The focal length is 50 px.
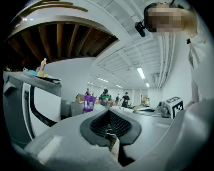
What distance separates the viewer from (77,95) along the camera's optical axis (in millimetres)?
1549

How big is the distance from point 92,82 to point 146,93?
5.445m

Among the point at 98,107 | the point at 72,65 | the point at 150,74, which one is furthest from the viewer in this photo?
the point at 150,74

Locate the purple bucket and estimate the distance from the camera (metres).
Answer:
[89,102], 0.583 metres

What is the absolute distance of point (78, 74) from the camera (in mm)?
1568

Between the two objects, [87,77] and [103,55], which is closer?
[103,55]

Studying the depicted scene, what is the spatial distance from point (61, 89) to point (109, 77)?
3.404 meters

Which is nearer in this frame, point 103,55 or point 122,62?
point 103,55

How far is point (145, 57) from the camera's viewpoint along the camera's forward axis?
1.513m

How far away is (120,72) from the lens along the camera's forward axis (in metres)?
3.123

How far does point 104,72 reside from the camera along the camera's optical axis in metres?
3.439

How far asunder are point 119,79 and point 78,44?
3.794 meters

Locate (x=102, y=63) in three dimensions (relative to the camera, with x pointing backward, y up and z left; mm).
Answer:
(-2542, 1101, 296)

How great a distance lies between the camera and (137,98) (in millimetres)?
4319

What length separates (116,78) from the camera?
4.133 m

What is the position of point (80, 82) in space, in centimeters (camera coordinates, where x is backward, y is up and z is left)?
(-163.1, 7.4, 96.3)

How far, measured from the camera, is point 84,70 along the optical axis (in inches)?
67.54

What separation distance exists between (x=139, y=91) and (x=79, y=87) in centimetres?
499.7
